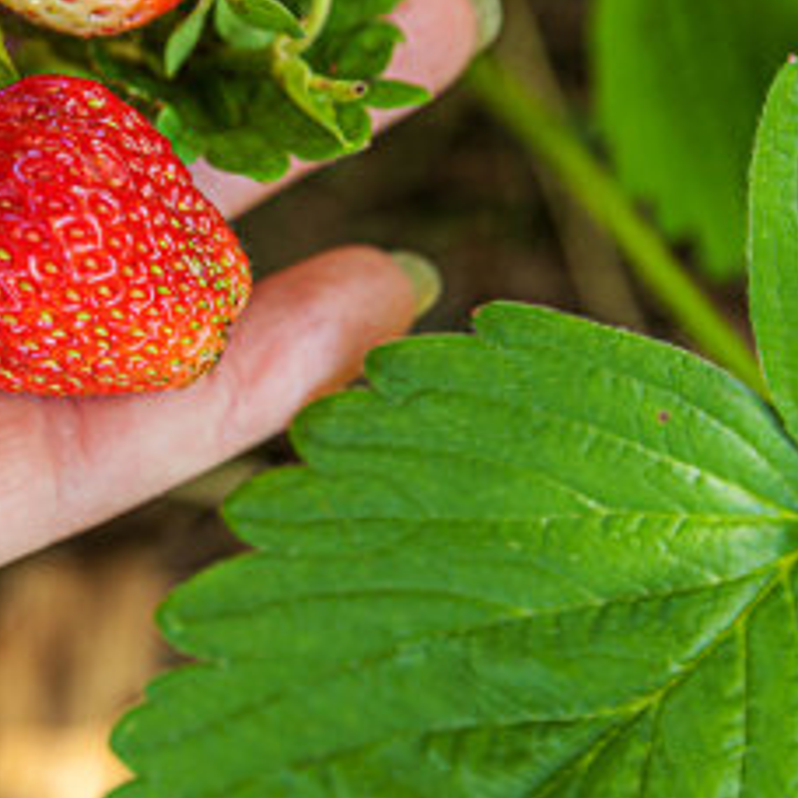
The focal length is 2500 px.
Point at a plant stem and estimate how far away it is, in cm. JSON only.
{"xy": [614, 215], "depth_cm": 31.0}
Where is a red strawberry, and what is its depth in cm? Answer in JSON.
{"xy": [78, 250], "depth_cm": 24.2}
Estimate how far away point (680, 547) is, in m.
0.250
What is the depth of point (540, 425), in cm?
25.2
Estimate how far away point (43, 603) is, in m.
0.358
